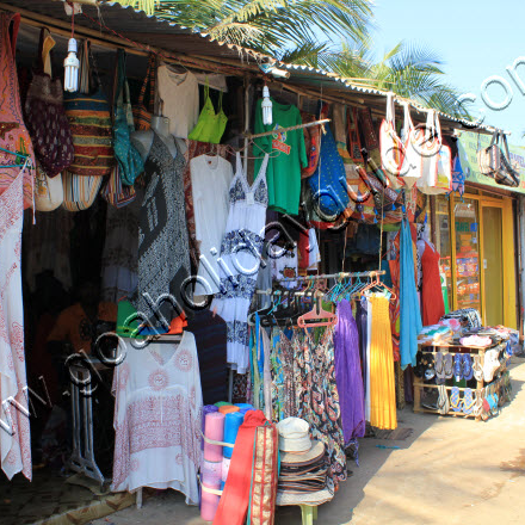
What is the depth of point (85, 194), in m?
3.539
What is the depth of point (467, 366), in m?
6.328
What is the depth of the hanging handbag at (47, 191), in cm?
340.2
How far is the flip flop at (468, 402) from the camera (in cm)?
640.2
